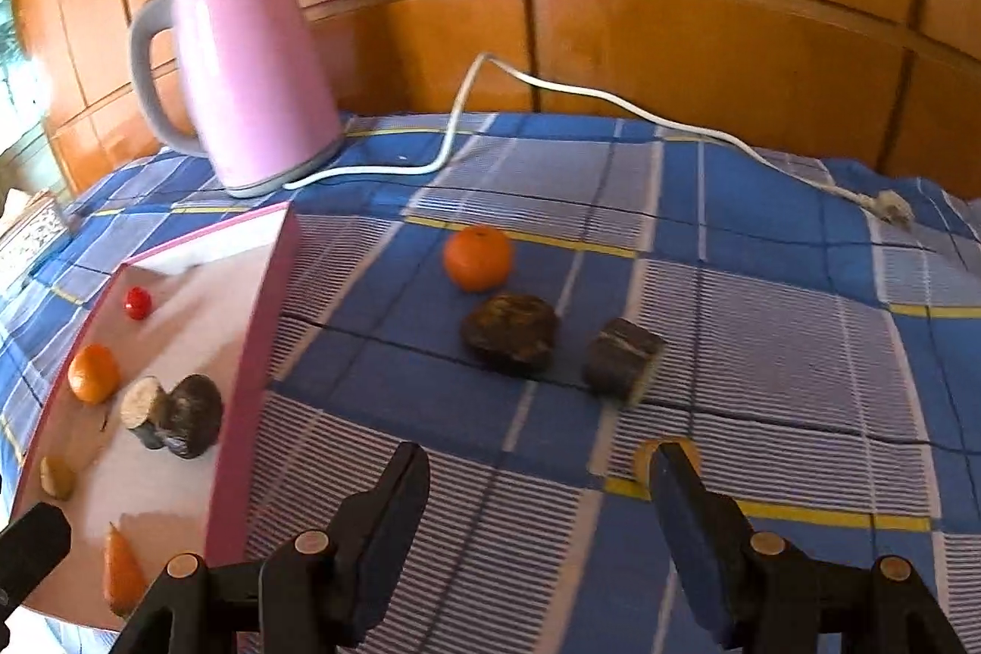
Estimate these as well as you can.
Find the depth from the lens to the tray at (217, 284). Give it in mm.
Close to 290 mm.
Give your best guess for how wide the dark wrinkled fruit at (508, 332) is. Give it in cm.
Somewhere near 4.6 cm.
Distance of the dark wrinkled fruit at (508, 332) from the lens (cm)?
Around 21.9 cm.
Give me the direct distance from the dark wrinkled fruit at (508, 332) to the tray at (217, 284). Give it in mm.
Roughly 240 mm in a straight line.
